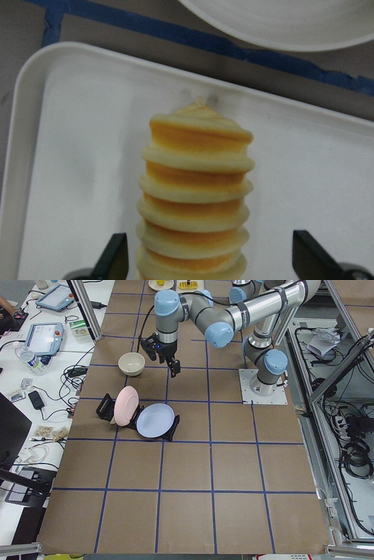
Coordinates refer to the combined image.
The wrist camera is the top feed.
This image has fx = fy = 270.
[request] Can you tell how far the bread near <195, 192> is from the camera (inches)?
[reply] Approx. 5.3 in.
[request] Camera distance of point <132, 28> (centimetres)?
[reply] Approx. 16.2 cm.
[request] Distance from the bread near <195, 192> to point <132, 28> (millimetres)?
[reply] Approx. 104 mm.
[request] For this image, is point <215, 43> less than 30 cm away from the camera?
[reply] Yes.
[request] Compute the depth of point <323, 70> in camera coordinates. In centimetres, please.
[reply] Approx. 16.8 cm.
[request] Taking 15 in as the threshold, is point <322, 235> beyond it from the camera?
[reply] No.
